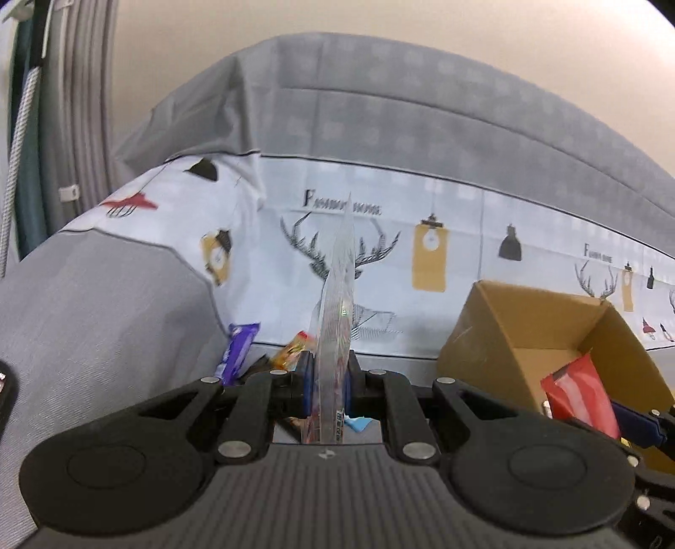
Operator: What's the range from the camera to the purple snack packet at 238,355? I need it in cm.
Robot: 34 cm
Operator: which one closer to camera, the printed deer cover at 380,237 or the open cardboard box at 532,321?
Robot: The open cardboard box
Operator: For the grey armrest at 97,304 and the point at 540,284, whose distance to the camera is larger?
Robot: The point at 540,284
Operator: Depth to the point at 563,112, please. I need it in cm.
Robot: 45 cm
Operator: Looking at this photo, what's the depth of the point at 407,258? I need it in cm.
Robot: 50 cm
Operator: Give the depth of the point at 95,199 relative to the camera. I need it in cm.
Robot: 64 cm
